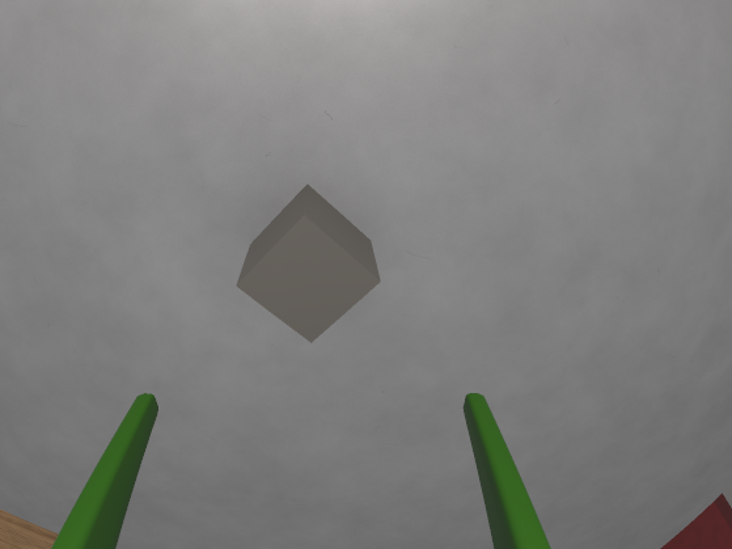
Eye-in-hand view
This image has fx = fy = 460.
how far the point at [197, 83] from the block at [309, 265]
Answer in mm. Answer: 111 mm
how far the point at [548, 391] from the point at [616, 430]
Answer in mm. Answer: 113 mm
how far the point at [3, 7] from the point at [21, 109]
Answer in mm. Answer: 64 mm
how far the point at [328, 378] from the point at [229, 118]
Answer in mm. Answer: 178 mm
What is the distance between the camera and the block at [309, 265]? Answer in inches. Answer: 8.2 in
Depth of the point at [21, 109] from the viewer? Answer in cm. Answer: 19.9 cm
